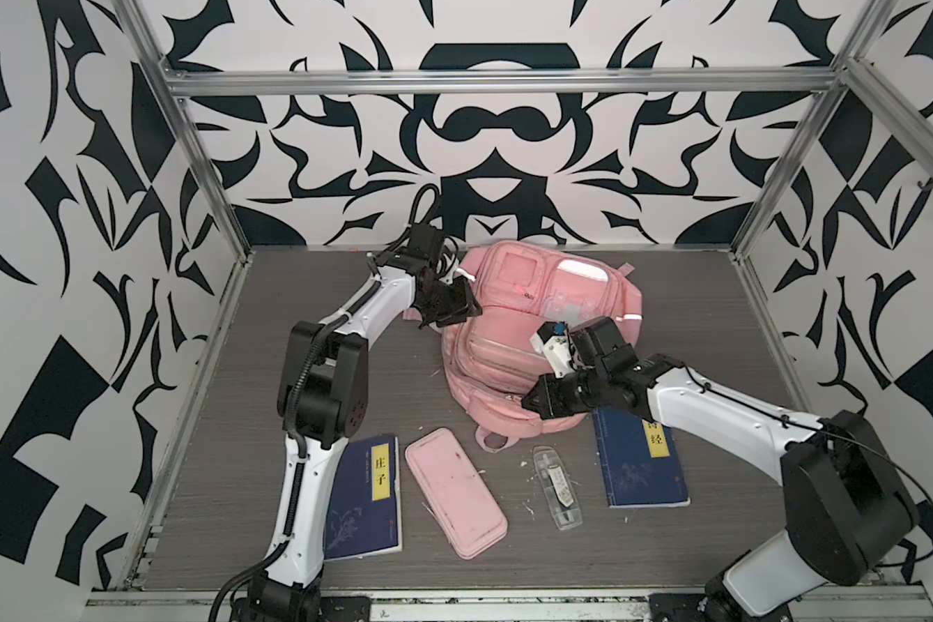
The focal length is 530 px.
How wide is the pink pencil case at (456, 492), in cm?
9.4
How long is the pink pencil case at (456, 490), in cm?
20.7
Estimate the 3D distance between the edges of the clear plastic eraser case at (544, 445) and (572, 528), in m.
0.138
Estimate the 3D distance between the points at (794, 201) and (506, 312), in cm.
65.1
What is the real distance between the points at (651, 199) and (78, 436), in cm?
115.6
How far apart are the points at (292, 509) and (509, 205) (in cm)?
79.3
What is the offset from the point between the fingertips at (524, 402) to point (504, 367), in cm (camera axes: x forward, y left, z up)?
8.4, 2.8, 4.8
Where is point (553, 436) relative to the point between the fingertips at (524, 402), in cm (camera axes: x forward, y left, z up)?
4.9, -5.7, -6.8
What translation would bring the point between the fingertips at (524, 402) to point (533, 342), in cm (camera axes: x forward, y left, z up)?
-3.0, -1.1, 10.2
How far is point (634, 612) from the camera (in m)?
0.769
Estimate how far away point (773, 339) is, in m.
1.140
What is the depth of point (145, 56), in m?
0.895
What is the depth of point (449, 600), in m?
0.785
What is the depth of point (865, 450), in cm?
46.9
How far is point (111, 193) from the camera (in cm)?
83.4
